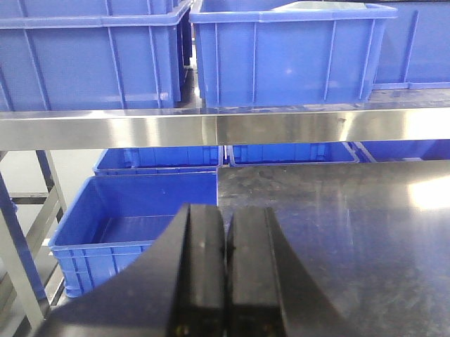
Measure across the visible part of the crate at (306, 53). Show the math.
Actual span ~ 32.0 cm
Edges: (197, 53), (379, 53)
Span in the image = 379 - 197 = 182 px
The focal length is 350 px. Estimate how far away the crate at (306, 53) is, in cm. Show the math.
Depth = focal length * actual span / span in the image = 350 * 32.0 / 182 = 61.5 cm
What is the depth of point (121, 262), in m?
0.856
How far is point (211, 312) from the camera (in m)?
0.077
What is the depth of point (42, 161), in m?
1.414
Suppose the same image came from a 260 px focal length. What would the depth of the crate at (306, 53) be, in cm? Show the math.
Depth = focal length * actual span / span in the image = 260 * 32.0 / 182 = 45.7 cm
